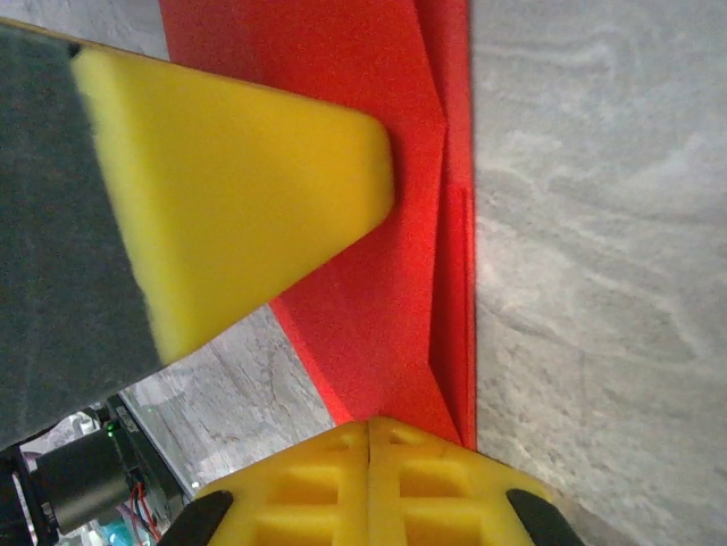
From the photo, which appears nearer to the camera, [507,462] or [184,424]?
[507,462]

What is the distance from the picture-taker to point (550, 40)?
0.160 feet

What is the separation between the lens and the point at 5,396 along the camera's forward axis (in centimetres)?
5.6

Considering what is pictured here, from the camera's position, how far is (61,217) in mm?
48

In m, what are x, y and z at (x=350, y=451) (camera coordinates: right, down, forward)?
(-0.003, 0.030, 0.076)

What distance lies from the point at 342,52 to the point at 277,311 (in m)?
0.07

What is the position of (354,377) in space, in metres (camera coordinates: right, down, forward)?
(-0.002, 0.022, 0.094)

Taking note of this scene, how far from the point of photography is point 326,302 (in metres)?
0.10

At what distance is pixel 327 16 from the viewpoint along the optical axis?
7.1 cm

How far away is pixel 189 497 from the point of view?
284mm

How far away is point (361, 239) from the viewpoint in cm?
8.0

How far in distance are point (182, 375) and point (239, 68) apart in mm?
156

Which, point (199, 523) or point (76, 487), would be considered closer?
point (199, 523)

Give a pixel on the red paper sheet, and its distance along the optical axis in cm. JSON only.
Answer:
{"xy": [411, 125], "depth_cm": 6.5}

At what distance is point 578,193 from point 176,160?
0.149 ft

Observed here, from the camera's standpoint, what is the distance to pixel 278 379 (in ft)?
0.42

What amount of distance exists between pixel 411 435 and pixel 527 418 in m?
0.02

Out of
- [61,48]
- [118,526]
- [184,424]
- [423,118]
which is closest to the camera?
[61,48]
